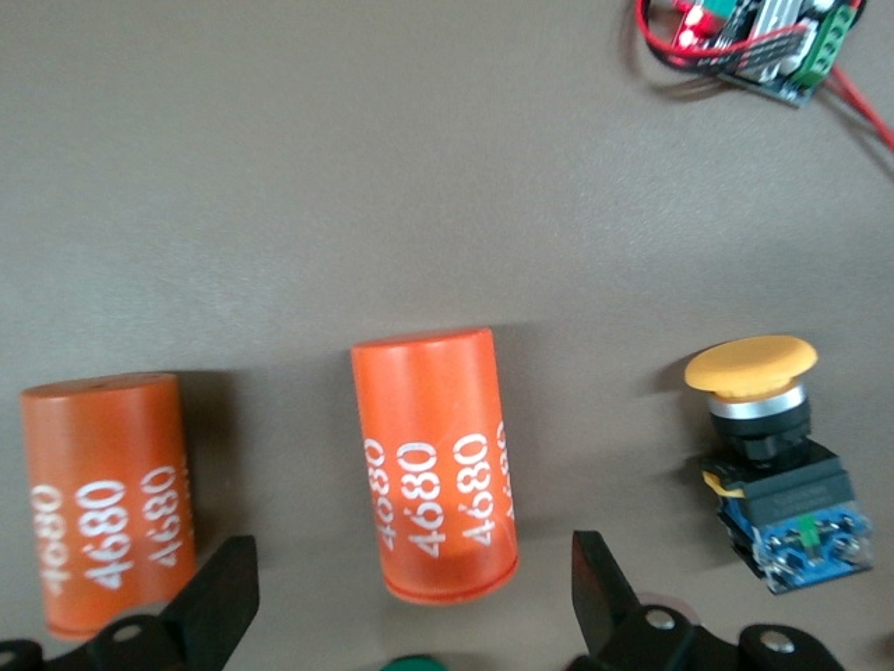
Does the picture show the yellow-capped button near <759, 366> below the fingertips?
No
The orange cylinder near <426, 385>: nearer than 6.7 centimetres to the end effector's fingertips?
Yes
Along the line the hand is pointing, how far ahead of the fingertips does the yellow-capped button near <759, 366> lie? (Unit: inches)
0.4 inches
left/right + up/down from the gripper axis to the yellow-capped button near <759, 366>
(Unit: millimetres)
Right 107 millimetres; up 54 millimetres
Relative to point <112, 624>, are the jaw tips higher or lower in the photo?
Higher
